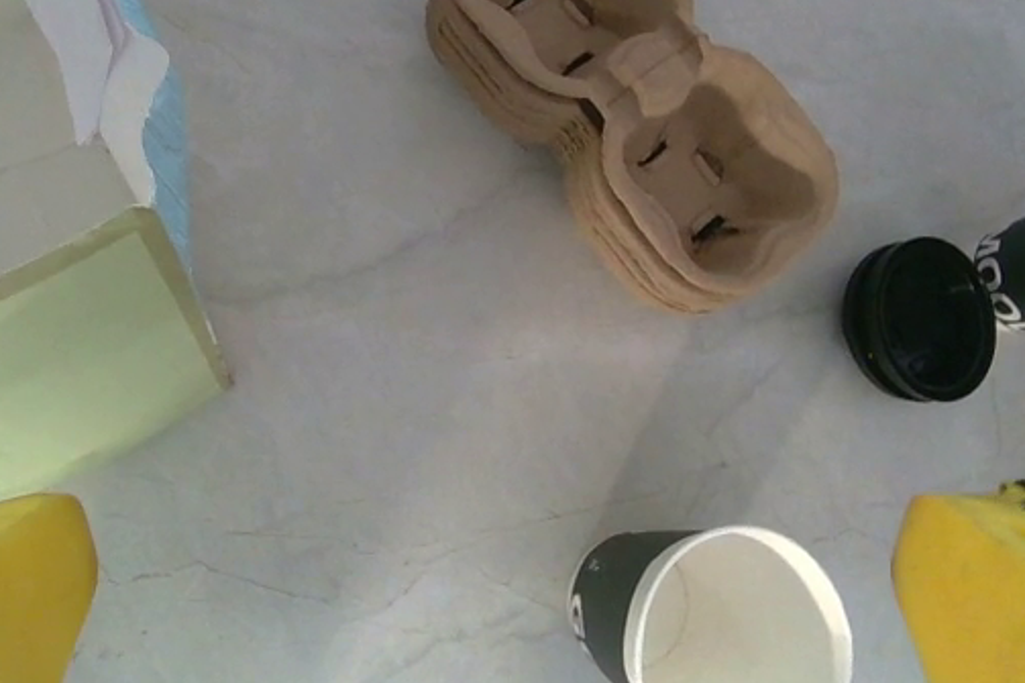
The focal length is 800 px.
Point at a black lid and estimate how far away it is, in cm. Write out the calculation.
Pixel: (918, 306)
Opposite edges: (919, 239), (919, 400)
Size in the image = 400 - 239 = 161 px
Actual size ~ 8.8 cm
Distance from the camera = focal length * actual size / size in the image = 800 * 8.8 / 161 = 43.7 cm
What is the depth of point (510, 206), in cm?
42.9
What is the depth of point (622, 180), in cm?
34.4
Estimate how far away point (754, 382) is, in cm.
43.9
